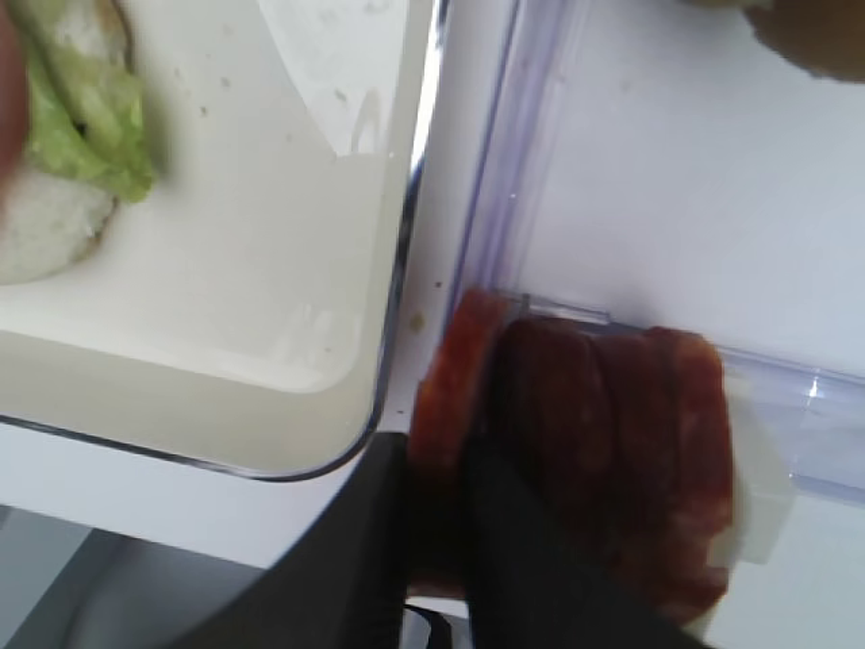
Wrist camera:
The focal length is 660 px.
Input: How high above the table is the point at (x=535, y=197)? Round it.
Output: about 0 cm
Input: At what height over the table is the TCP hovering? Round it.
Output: about 6 cm
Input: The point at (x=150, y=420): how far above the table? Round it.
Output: about 2 cm
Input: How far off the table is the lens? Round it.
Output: about 15 cm
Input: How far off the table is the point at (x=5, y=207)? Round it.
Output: about 2 cm
